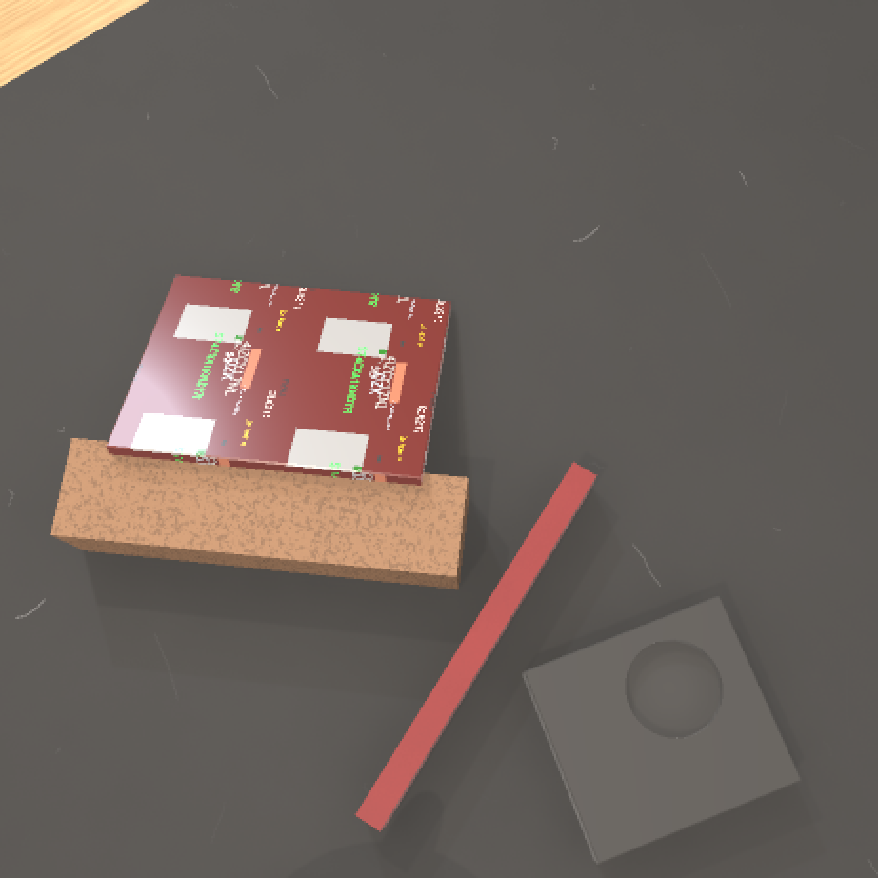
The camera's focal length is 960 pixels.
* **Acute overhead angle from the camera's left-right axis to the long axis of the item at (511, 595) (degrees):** 58 deg
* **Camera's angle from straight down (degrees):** 18 deg
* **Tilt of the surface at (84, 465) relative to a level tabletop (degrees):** 0 deg
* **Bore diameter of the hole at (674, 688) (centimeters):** 3 centimetres
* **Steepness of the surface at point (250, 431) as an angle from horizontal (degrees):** 20 deg
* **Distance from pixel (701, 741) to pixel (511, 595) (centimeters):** 8 centimetres
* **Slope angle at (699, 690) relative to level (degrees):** 0 deg
